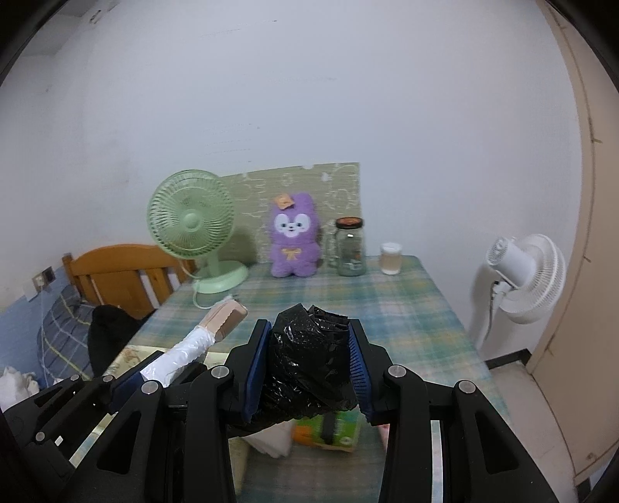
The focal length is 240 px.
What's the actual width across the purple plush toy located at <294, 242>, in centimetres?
12.9 cm

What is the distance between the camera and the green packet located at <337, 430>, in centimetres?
22.6 cm

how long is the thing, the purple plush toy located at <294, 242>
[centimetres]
22.0 cm

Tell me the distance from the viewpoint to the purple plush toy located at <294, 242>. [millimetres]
600 mm

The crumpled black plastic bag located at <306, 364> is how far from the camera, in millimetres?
92 mm

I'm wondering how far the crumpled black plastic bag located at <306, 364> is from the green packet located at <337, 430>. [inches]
8.0 in

